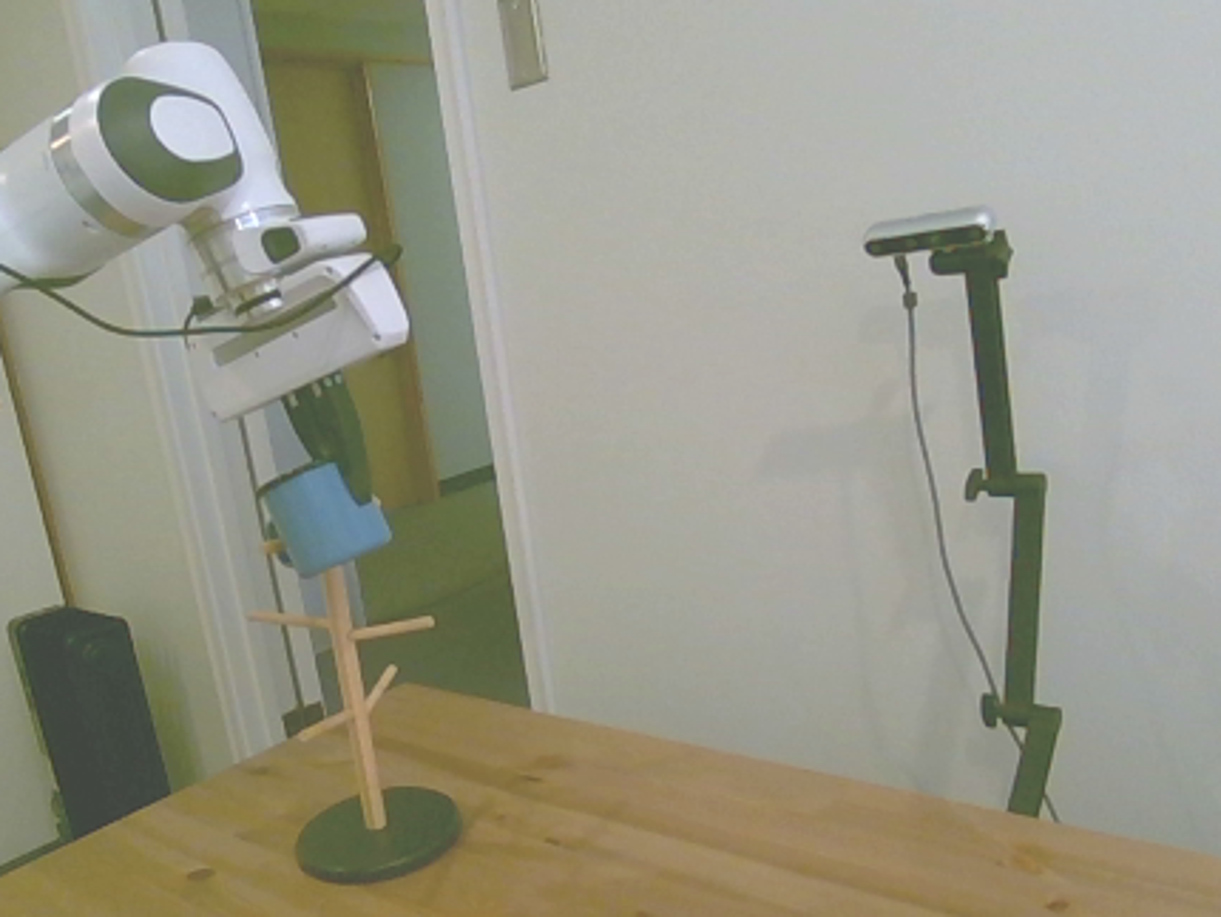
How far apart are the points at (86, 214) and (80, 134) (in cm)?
5.1
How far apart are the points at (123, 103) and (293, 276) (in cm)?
15.1
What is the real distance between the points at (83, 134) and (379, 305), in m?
0.210
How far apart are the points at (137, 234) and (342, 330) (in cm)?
14.8
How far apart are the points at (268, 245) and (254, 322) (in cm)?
7.3
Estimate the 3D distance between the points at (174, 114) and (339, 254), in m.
0.134
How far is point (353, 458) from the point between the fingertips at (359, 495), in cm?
3.2
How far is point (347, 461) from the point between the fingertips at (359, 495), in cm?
3.3
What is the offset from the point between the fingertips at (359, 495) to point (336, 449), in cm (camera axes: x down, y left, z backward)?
-3.4, 1.4, 1.9
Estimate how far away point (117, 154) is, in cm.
70.3
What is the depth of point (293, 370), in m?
0.839
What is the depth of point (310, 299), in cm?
81.2
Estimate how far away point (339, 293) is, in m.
0.794
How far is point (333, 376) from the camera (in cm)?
84.1
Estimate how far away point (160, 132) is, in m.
0.716
